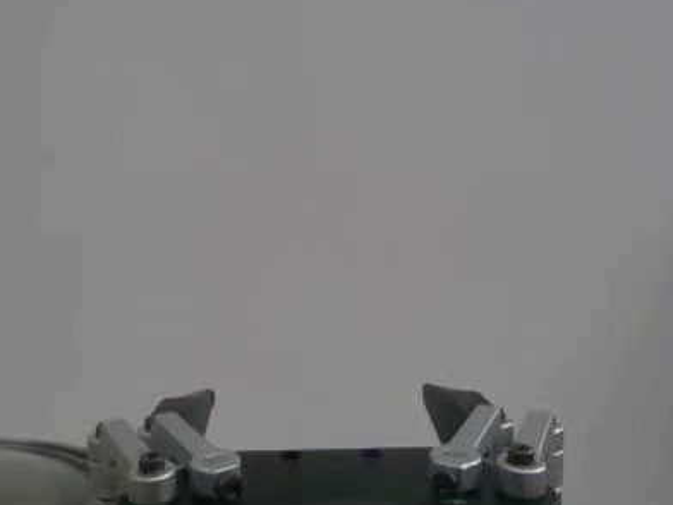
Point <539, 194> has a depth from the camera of 548 millimeters.
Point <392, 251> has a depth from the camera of 558 millimeters.
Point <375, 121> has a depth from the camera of 562 millimeters.
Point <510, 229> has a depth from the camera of 548 millimeters.
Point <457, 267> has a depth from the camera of 551 millimeters.
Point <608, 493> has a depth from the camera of 544 millimeters.
